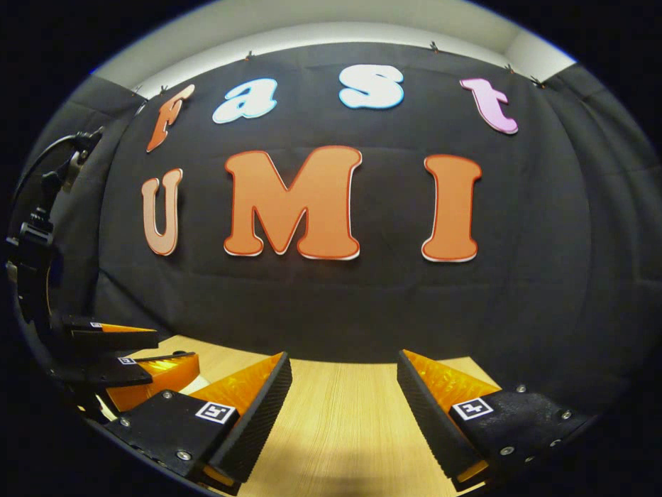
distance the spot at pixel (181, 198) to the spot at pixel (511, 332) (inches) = 43.9
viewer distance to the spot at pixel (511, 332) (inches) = 19.8
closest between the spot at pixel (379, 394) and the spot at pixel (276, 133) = spot at pixel (379, 394)
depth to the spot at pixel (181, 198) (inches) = 22.1
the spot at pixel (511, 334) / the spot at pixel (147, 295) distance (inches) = 49.7
